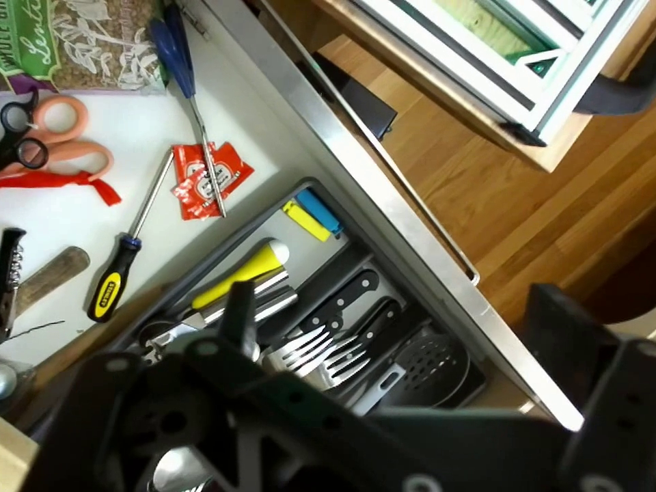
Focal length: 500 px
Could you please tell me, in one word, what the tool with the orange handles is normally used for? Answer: Cutting
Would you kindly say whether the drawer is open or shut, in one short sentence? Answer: The drawer is open.
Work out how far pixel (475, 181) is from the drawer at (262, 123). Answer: 103.3 centimetres
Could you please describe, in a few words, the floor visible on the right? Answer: A brown wooden floor
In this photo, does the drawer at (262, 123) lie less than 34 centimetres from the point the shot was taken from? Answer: no
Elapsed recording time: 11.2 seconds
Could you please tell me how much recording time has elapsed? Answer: 11.2 seconds
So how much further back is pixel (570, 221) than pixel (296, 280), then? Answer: 98.6 centimetres
